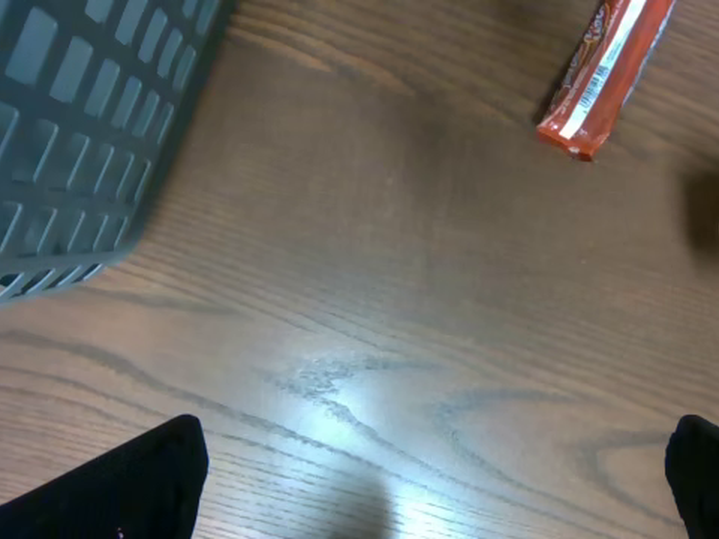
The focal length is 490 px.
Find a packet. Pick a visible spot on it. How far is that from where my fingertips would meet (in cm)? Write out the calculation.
Where the fingertips would meet: at (429, 442), depth: about 9.5 cm
Packet: at (629, 21), depth: about 32.2 cm
Forward = object depth - fingertip depth = 32.2 - 9.5 = 22.7 cm
Right of the fingertips: about 13.2 cm
Down from the fingertips: about -20.0 cm
Distance = sqrt(forward^2 + right^2 + down^2) = sqrt(22.7^2 + 13.2^2 + (-20.0)^2) = 33.0 cm
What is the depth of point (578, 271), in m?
0.36
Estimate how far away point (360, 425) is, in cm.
35.1
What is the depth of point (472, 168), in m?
0.35
